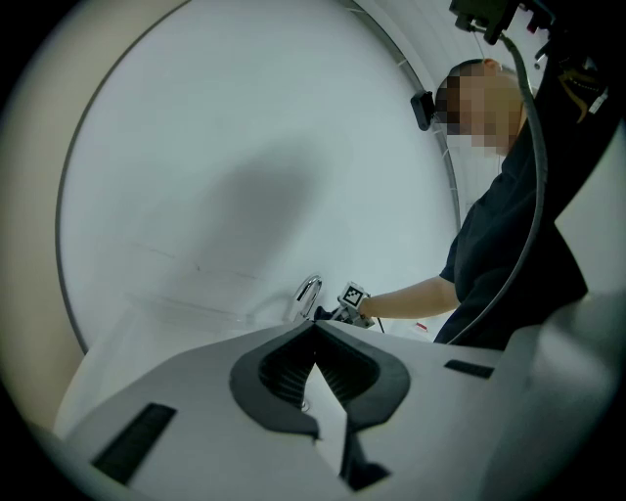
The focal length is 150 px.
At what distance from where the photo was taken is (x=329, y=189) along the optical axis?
1.614ft

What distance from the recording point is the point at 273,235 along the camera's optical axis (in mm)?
421

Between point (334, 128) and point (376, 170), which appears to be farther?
point (376, 170)

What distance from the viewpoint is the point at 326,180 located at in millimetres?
478

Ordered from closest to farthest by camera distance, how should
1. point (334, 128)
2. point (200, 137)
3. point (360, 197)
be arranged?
point (200, 137), point (334, 128), point (360, 197)

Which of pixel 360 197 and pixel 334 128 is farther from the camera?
pixel 360 197

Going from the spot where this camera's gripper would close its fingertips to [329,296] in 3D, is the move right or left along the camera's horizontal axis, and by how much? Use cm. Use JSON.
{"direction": "right", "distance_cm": 5.4}

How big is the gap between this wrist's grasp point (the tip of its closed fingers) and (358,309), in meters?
0.402

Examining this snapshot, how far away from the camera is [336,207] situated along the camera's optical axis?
52.5 centimetres

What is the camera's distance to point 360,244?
2.084ft

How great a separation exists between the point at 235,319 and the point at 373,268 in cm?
64.9

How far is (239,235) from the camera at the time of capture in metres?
0.368

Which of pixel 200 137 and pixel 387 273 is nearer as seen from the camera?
pixel 200 137

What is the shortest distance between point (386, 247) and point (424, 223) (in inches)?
24.22

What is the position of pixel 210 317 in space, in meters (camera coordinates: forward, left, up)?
(0.352, 0.300, -0.202)

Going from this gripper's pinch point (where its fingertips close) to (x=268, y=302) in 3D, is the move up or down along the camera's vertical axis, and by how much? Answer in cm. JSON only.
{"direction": "down", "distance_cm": 12.7}

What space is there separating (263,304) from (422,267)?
1356 mm

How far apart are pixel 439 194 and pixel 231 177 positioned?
1.788 meters

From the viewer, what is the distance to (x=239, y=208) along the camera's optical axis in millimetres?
354

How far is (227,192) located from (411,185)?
1.008 metres

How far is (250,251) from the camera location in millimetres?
394

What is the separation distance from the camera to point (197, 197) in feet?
0.954

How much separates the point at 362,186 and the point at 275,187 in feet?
1.213

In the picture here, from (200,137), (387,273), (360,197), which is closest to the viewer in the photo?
(200,137)

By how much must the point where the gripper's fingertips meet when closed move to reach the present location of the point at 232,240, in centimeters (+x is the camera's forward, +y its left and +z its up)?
(25.1, 22.6, 7.4)

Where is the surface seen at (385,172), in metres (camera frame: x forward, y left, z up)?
(0.648, -0.356, 0.376)

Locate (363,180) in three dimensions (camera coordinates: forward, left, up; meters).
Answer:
(0.572, -0.206, 0.284)
